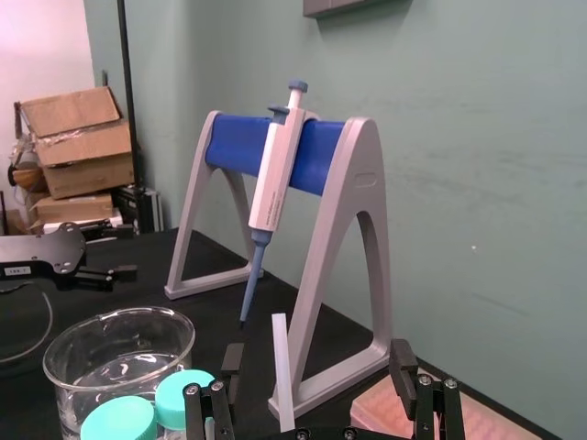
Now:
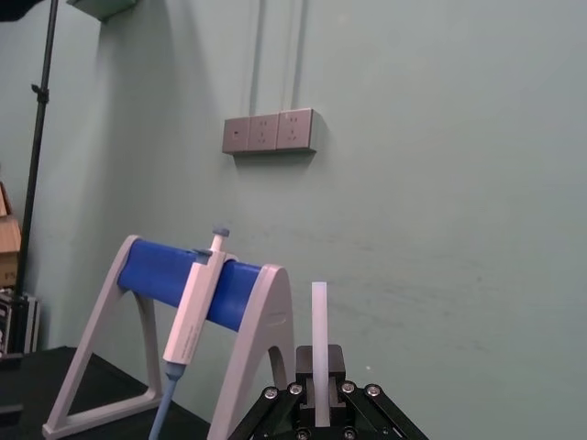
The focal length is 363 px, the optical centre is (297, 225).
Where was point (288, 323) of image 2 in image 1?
[379, 185]
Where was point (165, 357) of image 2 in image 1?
[250, 224]
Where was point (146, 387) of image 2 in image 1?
[246, 261]
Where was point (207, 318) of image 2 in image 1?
[290, 184]
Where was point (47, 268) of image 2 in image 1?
[159, 165]
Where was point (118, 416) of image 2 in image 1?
[225, 283]
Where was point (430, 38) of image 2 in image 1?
out of view
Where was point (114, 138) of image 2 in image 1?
[194, 24]
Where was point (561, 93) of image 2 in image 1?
out of view
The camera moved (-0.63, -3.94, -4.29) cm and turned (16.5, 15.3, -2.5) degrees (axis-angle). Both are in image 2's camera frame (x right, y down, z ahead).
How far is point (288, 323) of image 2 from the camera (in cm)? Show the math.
Same point in image 1: (379, 185)
Lens distortion: small
With the camera's turn undone = (379, 185) rotated by (-16.5, -15.3, 2.5) degrees = (280, 292)
Parallax in y = 292 - 323 = -31 px
Pixels from centre = 292 - 225 = 67 px
Depth = (focal length * move down - pixels from centre * move ahead) / parallax = (363 * (-3.94) - 67 * (-4.29)) / (-31) = (-1430.22 - (-287.43)) / (-31) = -1142.79 / (-31) = 36.9 cm
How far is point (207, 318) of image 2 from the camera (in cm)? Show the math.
Same point in image 1: (290, 184)
Lens distortion: small
With the camera's turn undone = (290, 184) rotated by (-16.5, -15.3, 2.5) degrees = (188, 288)
Parallax in y = 288 - 318 = -30 px
Pixels from centre = 288 - 225 = 63 px
Depth = (focal length * move down - pixels from centre * move ahead) / parallax = (363 * (-3.94) - 63 * (-4.29)) / (-30) = (-1430.22 - (-270.27)) / (-30) = -1159.95 / (-30) = 38.7 cm
